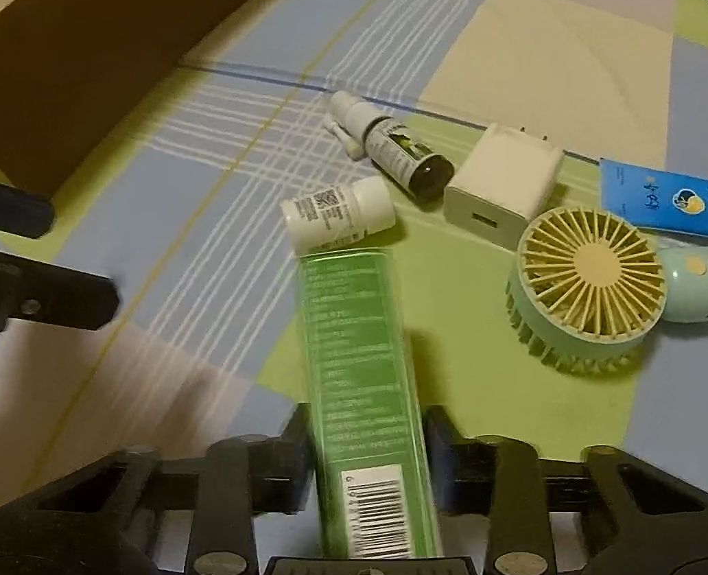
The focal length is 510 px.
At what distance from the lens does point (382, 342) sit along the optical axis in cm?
13.1

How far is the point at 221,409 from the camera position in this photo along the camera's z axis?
0.662 ft

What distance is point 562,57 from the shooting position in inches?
11.53

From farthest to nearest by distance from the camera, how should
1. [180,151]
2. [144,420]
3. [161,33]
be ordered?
[161,33]
[180,151]
[144,420]

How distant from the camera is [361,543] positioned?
0.11 meters

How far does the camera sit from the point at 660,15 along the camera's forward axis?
31.7 centimetres

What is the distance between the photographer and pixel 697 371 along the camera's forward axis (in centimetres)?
18.5

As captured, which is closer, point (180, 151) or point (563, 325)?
point (563, 325)

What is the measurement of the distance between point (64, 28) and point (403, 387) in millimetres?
272

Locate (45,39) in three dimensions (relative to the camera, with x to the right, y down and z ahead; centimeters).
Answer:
(-17.3, -13.9, 22.5)

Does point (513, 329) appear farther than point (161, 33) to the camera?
No

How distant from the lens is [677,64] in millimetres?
285

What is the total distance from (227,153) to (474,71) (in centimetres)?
15.6

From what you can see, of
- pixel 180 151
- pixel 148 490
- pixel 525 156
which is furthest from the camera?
pixel 180 151

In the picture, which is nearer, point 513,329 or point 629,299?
point 629,299

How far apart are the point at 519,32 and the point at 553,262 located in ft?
0.69

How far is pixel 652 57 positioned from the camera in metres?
0.29

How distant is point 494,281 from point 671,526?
0.17 meters

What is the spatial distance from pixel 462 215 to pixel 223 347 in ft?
0.40

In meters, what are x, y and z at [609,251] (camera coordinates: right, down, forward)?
(0.099, -0.014, 0.181)

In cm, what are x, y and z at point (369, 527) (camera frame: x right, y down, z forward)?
(0.3, 5.5, 10.8)

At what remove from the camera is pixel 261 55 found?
32.2cm

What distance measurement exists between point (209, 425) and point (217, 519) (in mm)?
137
